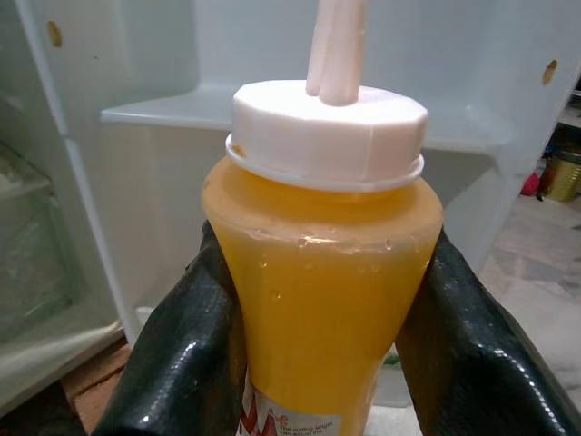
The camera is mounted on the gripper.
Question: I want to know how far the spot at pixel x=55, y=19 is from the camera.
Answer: ~23.6 centimeters

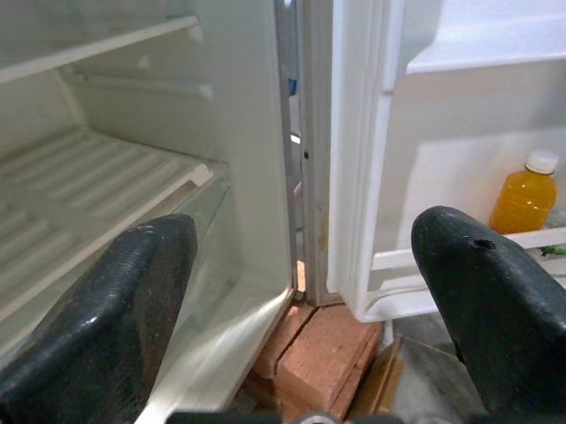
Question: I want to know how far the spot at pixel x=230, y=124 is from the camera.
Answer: ~43.0 centimeters

